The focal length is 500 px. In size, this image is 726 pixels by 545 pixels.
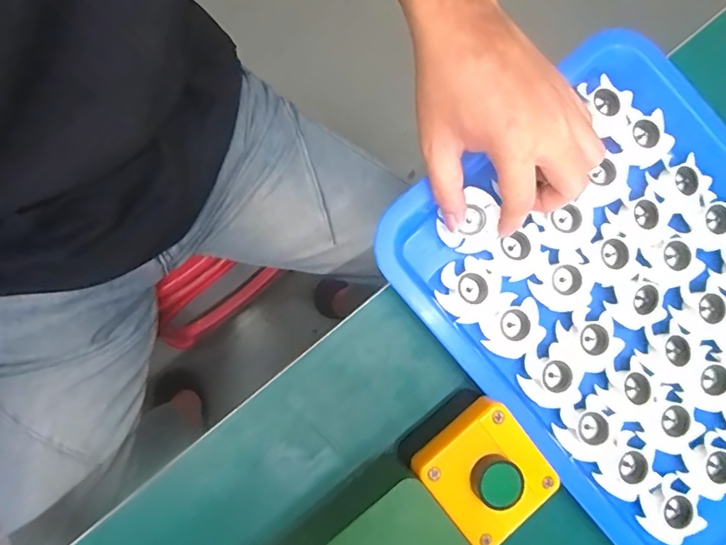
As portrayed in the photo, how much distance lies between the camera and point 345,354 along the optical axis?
0.35 meters

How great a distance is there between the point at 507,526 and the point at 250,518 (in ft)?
0.55

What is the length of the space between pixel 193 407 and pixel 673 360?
826mm

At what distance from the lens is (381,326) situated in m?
0.36

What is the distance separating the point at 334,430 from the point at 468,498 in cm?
9.8

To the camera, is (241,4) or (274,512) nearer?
(274,512)

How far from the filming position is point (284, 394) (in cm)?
34.3

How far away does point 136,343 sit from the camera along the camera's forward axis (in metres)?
0.53

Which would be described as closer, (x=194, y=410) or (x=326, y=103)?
(x=326, y=103)

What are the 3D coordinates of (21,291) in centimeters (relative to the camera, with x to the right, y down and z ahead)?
(-29.6, 1.6, 42.7)

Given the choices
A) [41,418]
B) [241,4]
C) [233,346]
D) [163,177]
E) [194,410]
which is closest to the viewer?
[163,177]

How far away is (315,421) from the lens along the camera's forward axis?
343 mm

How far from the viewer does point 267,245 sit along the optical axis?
56.3 centimetres

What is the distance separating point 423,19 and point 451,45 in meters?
0.02

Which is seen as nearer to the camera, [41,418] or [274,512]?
[274,512]

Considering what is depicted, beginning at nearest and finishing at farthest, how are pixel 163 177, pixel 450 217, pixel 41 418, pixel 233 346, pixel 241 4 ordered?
pixel 450 217
pixel 163 177
pixel 41 418
pixel 241 4
pixel 233 346

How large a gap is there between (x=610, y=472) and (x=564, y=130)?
237mm

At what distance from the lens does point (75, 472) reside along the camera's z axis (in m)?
0.49

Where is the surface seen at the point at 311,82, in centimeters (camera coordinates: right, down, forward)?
(-6.9, -25.4, 66.5)

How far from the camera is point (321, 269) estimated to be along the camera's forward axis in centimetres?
60.3

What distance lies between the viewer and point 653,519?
35.3cm

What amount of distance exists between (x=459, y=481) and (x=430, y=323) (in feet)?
0.32

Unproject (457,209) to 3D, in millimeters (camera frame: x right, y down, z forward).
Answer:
(62, -41, 328)
